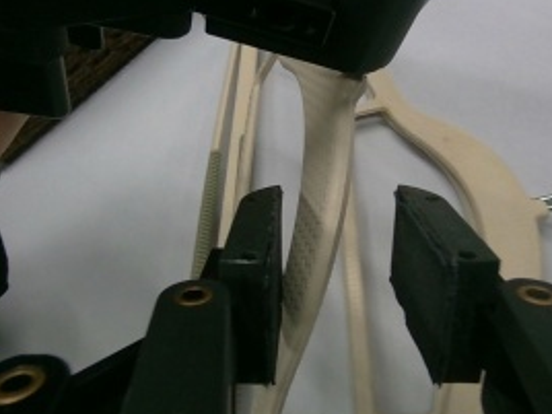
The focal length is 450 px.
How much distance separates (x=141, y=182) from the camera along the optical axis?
266mm

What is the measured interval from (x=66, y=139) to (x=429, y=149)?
25.4 cm

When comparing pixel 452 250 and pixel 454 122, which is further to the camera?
pixel 454 122

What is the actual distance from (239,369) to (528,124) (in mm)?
174

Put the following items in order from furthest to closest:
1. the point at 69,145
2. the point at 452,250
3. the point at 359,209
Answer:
the point at 69,145
the point at 359,209
the point at 452,250

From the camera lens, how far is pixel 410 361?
0.153 meters

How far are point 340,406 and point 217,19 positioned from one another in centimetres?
13.1

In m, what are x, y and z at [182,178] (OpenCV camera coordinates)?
(-0.052, -0.016, 0.254)

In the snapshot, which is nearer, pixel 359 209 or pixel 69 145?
pixel 359 209

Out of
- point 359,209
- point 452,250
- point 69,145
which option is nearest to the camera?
point 452,250

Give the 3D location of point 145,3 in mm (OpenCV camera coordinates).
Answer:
(-21, -33, 73)

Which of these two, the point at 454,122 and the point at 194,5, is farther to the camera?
the point at 454,122

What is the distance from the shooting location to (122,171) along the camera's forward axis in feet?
0.912

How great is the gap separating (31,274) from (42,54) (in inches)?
8.33

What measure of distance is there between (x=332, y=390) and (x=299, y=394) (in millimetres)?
12

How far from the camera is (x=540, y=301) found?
0.065 meters

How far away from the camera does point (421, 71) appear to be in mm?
231

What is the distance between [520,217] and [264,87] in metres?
0.167

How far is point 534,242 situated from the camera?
15.4 centimetres

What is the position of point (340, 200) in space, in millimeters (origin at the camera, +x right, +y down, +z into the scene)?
(13, -1, 90)

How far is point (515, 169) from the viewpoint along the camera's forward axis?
0.586 ft

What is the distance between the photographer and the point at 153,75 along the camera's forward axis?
0.332 metres

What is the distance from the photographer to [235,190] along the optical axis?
0.753 ft
